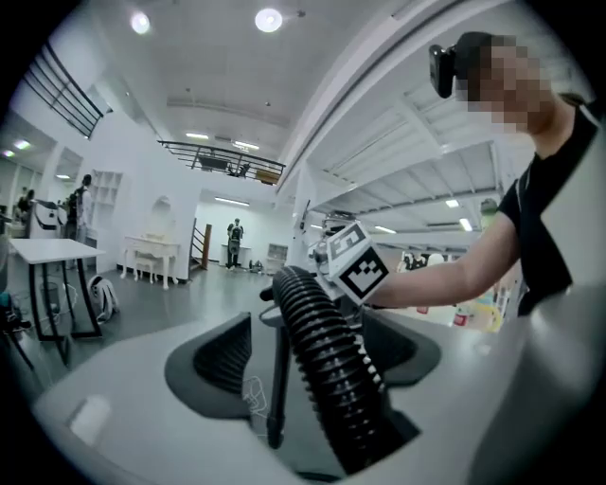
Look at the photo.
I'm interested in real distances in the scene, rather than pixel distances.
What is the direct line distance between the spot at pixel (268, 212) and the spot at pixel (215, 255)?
2.63m
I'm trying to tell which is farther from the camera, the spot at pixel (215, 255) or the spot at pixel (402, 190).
The spot at pixel (215, 255)
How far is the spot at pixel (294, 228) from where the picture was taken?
2.04m
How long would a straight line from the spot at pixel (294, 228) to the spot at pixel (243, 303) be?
1.48m
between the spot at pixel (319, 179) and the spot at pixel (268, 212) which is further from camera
The spot at pixel (268, 212)
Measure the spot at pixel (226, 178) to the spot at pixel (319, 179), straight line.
3.46m
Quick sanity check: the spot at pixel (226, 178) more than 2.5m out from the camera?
Yes
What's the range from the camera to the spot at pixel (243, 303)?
2.12m
